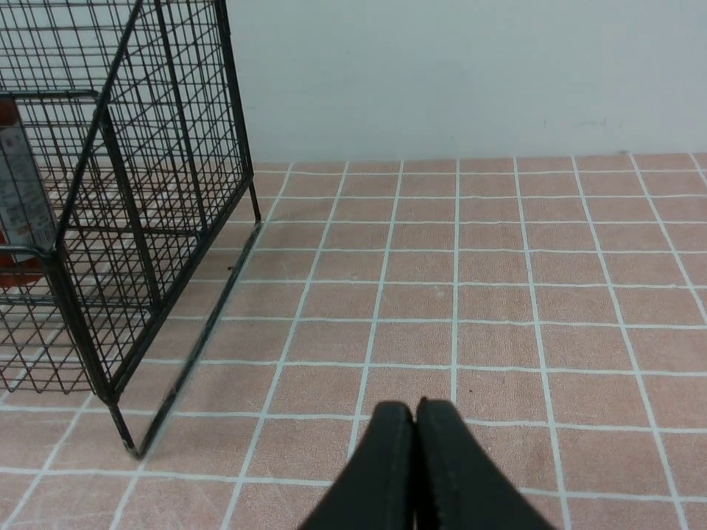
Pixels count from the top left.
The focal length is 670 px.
Query: Measure point (691, 414) to point (554, 449), straight line. [inches] A rough figure will do. Digits only.
Result: 3
Query: Work out how far point (243, 318) is from the camera's viewpoint. [inches] A rough figure will do. Digits only.
Result: 17
Query: Please tell me the depth of point (526, 463) as seen from the camera. [inches] A rough figure will do. Digits only.
Result: 12
Query: How far is point (298, 241) from where the picture was taken? [inches] A rough figure will do. Digits only.
Result: 20
Query: Is it the case that point (554, 449) is closer to the camera than point (196, 403)? Answer yes or no.
Result: Yes
Query: How far back from the lens is point (627, 352)? [inches] A rough figure will do. Digits only.
Result: 14
Query: Estimate how far from the lens point (691, 414) is. [inches] A rough figure will do. Digits only.
Result: 13
Query: How far apart are point (298, 241) and point (526, 463) in real space, point to point? [inches] A rough figure will do. Digits only.
Result: 10
